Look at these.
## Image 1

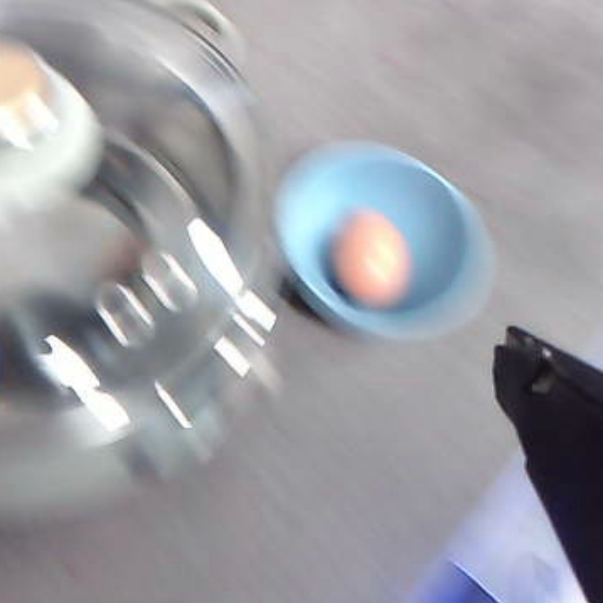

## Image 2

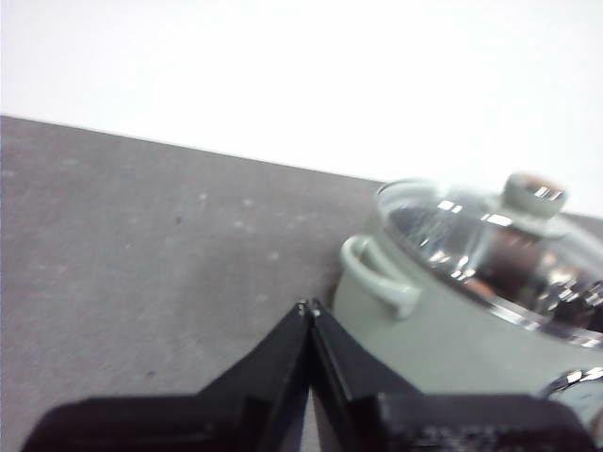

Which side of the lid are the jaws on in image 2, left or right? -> left
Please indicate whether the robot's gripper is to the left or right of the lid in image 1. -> right
